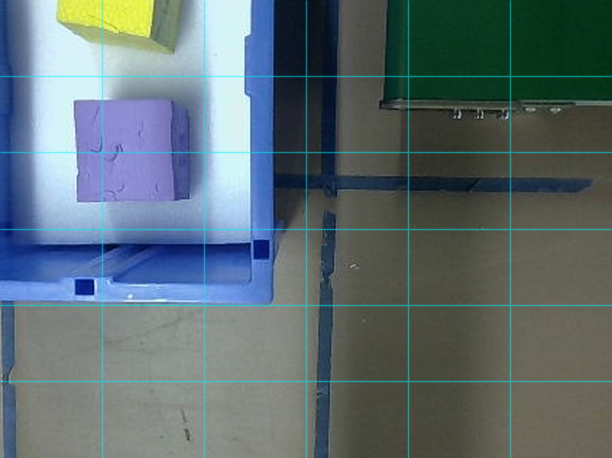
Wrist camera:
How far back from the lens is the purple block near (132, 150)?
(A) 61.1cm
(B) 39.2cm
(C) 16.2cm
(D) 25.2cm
B
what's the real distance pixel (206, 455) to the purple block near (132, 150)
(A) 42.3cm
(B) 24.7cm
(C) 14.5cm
B
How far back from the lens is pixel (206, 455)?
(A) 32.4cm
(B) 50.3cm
B
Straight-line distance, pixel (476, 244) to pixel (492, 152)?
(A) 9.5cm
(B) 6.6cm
B
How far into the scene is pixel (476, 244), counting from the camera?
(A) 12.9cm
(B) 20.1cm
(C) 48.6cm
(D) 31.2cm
C
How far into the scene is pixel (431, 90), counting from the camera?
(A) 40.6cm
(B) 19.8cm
A
